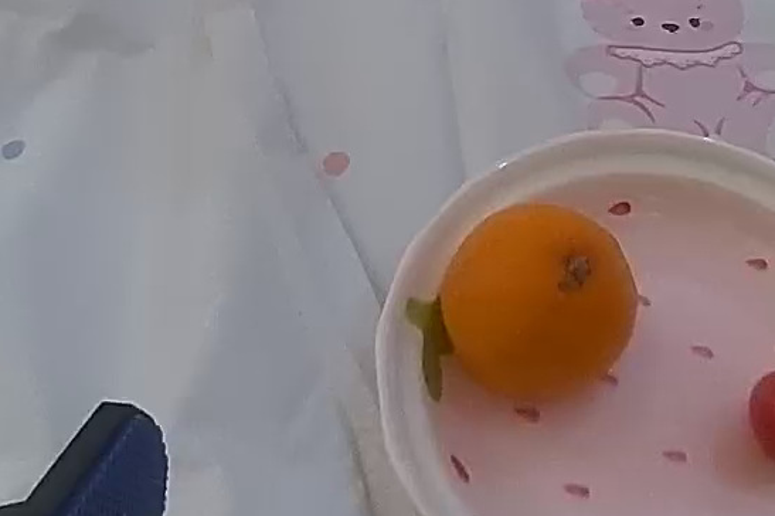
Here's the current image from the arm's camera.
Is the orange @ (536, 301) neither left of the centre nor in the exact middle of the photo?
yes

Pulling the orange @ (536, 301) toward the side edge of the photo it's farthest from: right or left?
left

